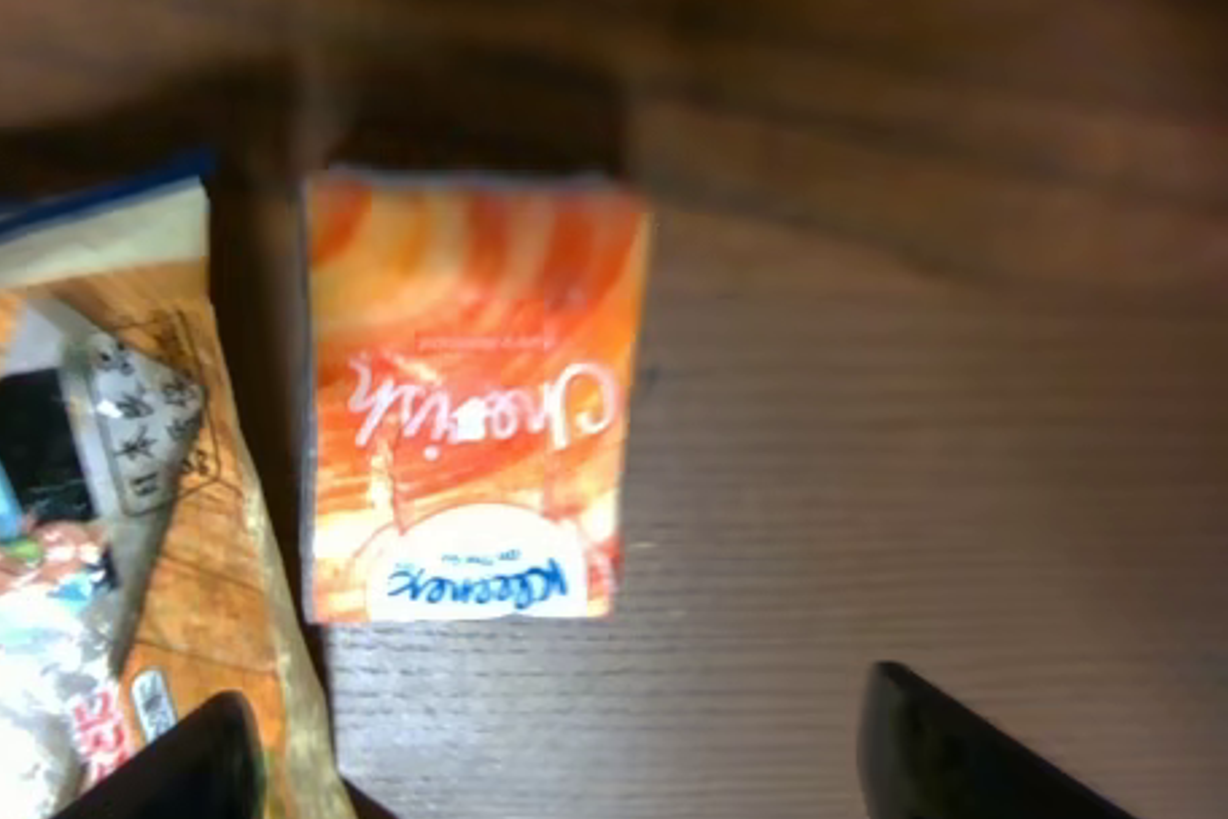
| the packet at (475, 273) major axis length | 7 centimetres |
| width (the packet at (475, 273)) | 5 centimetres |
